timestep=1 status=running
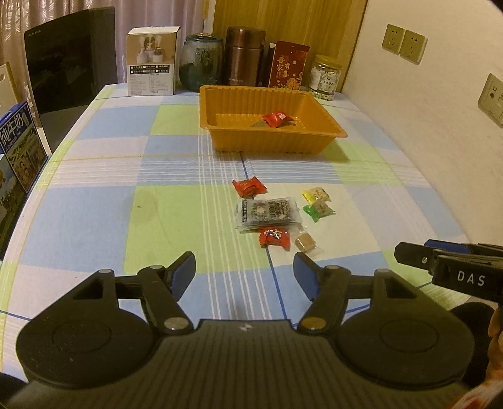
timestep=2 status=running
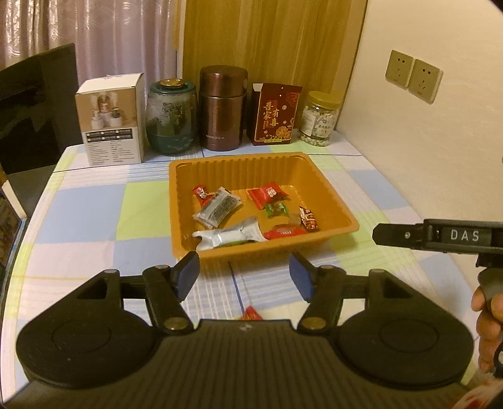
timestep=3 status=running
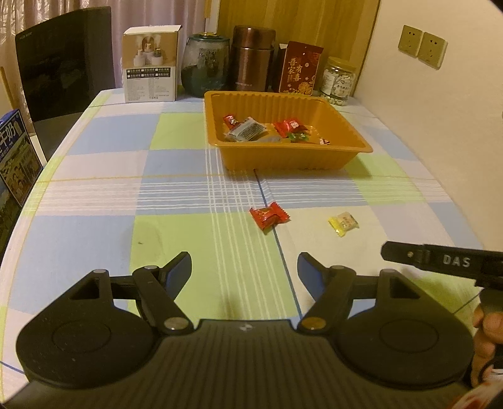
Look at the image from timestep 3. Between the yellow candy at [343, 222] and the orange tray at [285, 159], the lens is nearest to the yellow candy.
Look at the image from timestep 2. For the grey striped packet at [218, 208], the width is 4.0cm.
